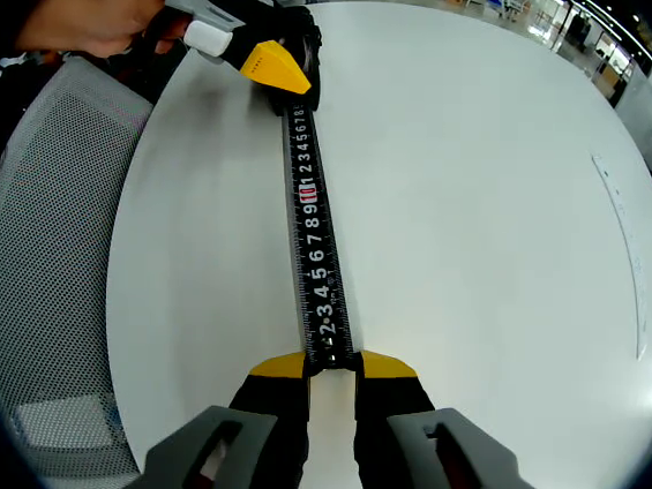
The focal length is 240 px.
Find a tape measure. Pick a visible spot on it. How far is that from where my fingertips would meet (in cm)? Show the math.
Where the fingertips would meet: at (341, 342), depth ≈ 12.5 cm
Tape measure: at (320, 286), depth ≈ 12.0 cm
Forward = object depth - fingertip depth = 12.0 - 12.5 = -0.5 cm
Right of the fingertips ≈ -1.1 cm
Down from the fingertips ≈ -3.4 cm
Distance = sqrt(forward^2 + right^2 + down^2) = sqrt((-0.5)^2 + (-1.1)^2 + (-3.4)^2) = 3.6 cm
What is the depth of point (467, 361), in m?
0.121
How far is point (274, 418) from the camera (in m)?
0.054
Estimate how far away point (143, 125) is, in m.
0.229
